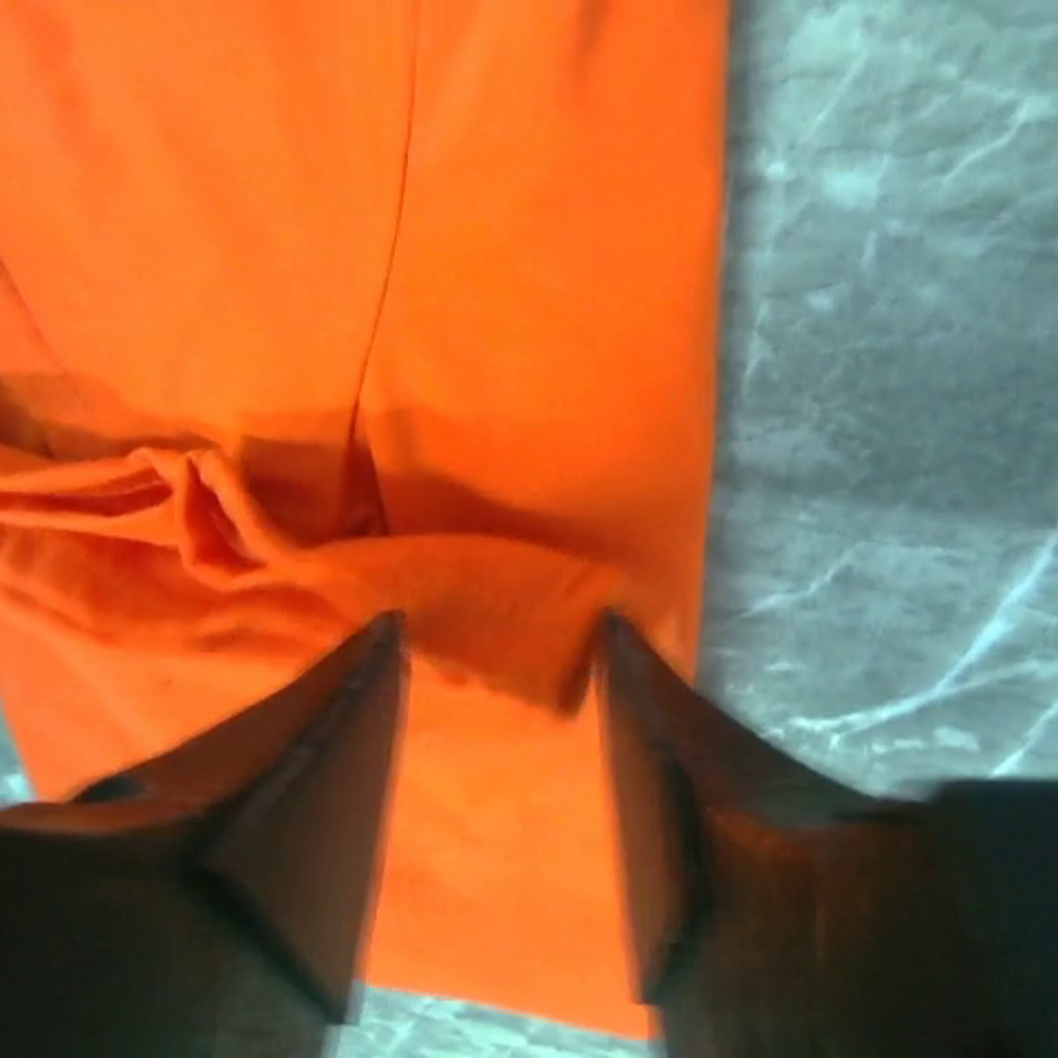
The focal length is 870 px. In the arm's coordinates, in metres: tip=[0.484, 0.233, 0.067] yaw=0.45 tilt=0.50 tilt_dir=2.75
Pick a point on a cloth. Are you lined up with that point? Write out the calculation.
Cloth: pixel (296, 318)
Spot straight below the gripper: (544, 566)
Gap right in the picture ≈ -0.056 m
Gap up in the picture ≈ 0.041 m
Picture right, in the arm's axes = (cos(yaw), sin(yaw)) = (cos(0.45), sin(0.45)) = (0.900, 0.435)
Picture up, in the arm's axes = (-sin(yaw), cos(yaw)) = (-0.435, 0.900)
Move = gap right × picture right + gap up × picture up = -0.056 × (0.900, 0.435) + 0.041 × (-0.435, 0.900) = (-0.068, 0.013) m
Goal = tip + move = (0.484, 0.233) + (-0.068, 0.013) = (0.416, 0.246) m
Distance to move = √((-0.068)² + 0.013²) = 0.069 m
Lined up (within 0.02 m)? 0.069 ≥ 0.02, so no
